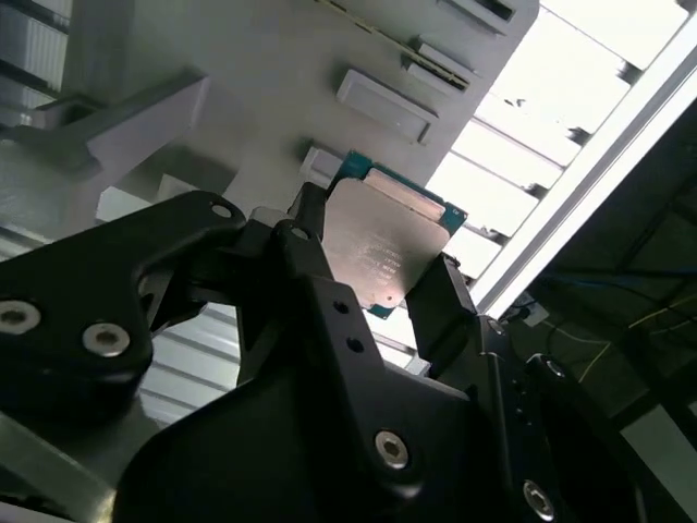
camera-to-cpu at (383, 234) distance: 142 millimeters
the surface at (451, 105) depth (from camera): 244 millimeters
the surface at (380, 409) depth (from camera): 67 millimeters
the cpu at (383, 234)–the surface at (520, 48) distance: 164 millimeters
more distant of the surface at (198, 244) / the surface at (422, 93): the surface at (422, 93)
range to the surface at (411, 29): 225 millimeters
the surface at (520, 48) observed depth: 234 millimeters
